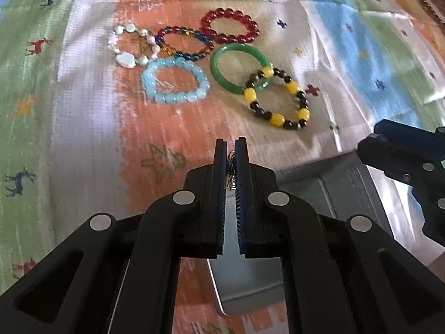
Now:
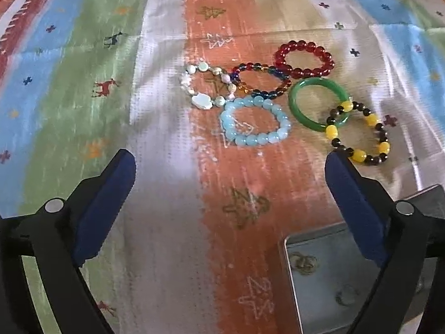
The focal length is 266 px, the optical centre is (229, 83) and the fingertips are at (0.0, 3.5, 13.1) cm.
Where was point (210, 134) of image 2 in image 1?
[132, 92]
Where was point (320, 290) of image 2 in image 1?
[237, 252]
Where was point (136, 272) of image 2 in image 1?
[60, 227]
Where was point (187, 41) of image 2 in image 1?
[118, 4]
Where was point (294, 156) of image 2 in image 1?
[212, 116]
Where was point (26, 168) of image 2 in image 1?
out of view
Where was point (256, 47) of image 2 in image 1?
[184, 12]
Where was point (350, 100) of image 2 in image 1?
[271, 66]
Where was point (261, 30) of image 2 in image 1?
out of view
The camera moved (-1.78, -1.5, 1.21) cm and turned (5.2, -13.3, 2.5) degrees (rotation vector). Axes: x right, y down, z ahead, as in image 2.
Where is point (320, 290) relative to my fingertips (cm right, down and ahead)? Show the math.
Same point in image 1: (237, 252)
Lens distortion: too large to triangulate
Estimated depth ~ 15.7 cm
Right of the camera ~ 7.4 cm
Down from the camera ~ 16.8 cm
From the fingertips = (right, down, depth) - fingertips = (7.4, 16.8, 15.7) - (0.0, 3.5, 13.1) = (7.4, 13.3, 2.6) cm
Between the fingers? no
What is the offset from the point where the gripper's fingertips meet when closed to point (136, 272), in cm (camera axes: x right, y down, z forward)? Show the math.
Same point in image 1: (60, 227)
Lens distortion: too large to triangulate
Estimated depth ~ 16.5 cm
Right of the camera ~ -7.6 cm
Down from the camera ~ 15.4 cm
From the fingertips = (right, down, depth) - fingertips = (-7.6, 15.4, 16.5) - (0.0, 3.5, 13.1) = (-7.6, 11.9, 3.4) cm
Between the fingers? no
